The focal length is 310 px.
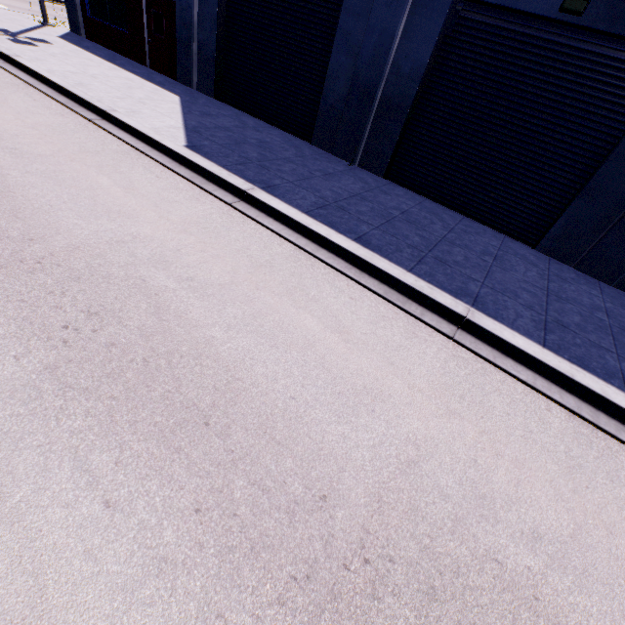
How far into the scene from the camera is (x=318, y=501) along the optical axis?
2777 millimetres

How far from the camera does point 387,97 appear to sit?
926 cm

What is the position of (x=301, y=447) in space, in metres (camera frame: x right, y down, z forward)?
(-0.11, 1.34, 3.10)

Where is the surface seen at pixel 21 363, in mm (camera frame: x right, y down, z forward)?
(-2798, 494, 3010)

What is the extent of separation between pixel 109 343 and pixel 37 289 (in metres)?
1.24

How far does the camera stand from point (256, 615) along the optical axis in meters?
2.14

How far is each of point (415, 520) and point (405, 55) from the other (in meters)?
10.8

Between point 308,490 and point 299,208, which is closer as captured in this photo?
point 308,490

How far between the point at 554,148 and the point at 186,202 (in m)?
9.08

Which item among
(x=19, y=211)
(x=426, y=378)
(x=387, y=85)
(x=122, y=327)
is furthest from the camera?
(x=387, y=85)

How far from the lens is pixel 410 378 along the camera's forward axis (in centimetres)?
419

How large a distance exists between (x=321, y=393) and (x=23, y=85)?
40.0 ft

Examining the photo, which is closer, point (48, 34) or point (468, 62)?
point (468, 62)

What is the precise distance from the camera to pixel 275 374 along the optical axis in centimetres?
367

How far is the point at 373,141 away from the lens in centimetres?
1000

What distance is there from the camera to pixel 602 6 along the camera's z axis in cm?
641

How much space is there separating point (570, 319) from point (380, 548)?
234 inches

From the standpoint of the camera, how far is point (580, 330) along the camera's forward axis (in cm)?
586

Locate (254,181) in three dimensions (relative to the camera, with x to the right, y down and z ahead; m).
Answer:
(-1.34, -3.03, 7.21)

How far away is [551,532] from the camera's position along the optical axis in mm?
3107

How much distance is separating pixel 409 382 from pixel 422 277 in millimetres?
2419

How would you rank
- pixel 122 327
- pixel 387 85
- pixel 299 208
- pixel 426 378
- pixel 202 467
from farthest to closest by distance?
pixel 387 85
pixel 299 208
pixel 426 378
pixel 122 327
pixel 202 467

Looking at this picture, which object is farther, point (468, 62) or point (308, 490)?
point (468, 62)
